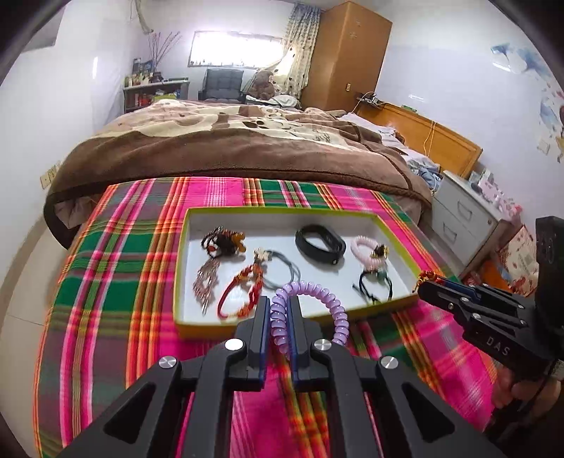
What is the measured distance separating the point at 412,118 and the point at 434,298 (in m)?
1.893

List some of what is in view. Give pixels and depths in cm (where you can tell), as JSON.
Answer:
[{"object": "purple spiral bracelet", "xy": [331, 303]}, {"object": "brown blanket", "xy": [226, 148], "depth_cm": 65.9}, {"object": "wooden headboard", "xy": [423, 135], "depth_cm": 125.3}]

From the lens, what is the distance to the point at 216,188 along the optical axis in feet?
1.135

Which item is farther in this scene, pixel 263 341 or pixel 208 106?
pixel 208 106

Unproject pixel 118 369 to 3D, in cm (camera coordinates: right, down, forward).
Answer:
(-13.4, 10.3, 12.1)

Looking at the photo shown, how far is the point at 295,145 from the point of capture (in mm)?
822

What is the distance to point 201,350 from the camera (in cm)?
15.8

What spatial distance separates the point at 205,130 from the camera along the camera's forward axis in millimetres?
681

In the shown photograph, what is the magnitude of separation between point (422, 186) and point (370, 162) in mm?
338

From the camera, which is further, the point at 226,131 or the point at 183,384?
the point at 226,131

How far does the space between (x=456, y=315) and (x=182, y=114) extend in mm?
1245

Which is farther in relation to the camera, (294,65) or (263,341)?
(294,65)

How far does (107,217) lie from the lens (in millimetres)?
238

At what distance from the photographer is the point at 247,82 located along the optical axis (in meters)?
2.104

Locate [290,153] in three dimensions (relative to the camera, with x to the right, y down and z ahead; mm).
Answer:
(38, -339, 737)

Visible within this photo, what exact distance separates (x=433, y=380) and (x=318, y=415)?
0.468ft

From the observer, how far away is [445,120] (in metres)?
1.082

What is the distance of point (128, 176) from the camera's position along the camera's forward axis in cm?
50.8
